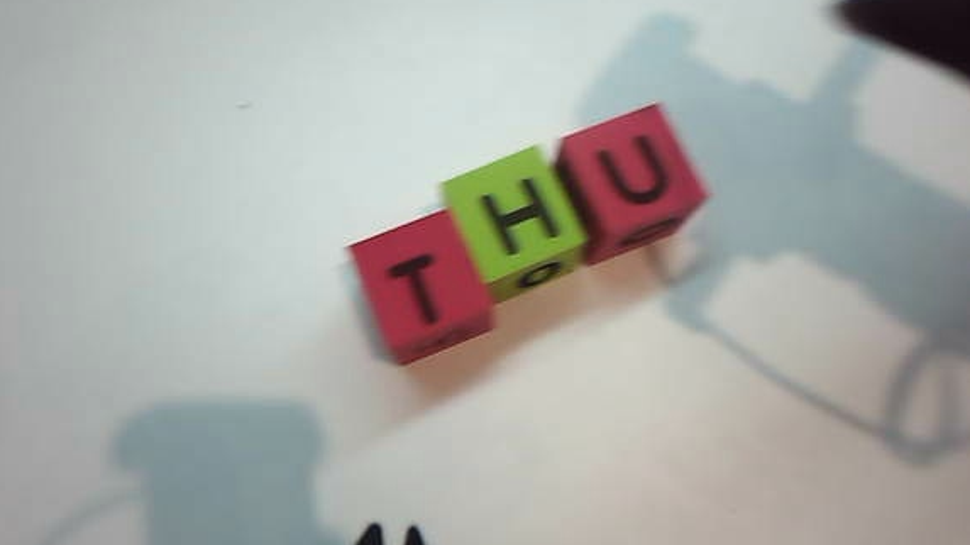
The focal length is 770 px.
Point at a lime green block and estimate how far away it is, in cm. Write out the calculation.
Position in the image: (510, 205)
Edge pixels: (467, 245), (567, 198)
Apparent size = √((567 - 467)² + (245 - 198)²) = 110 px
Real size ≈ 4.9 cm
Distance from the camera = focal length · real size / apparent size = 770 · 4.9 / 110 = 34.3 cm
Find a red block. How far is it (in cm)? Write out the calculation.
Position in the image: (427, 293)
Edge pixels: (400, 227), (448, 347)
Apparent size = √((448 - 400)² + (347 - 227)²) = 129 px
Real size ≈ 6.1 cm
Distance from the camera = focal length · real size / apparent size = 770 · 6.1 / 129 = 36.4 cm
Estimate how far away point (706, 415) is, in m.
0.36
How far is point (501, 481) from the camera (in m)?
0.36
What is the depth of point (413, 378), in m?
0.37
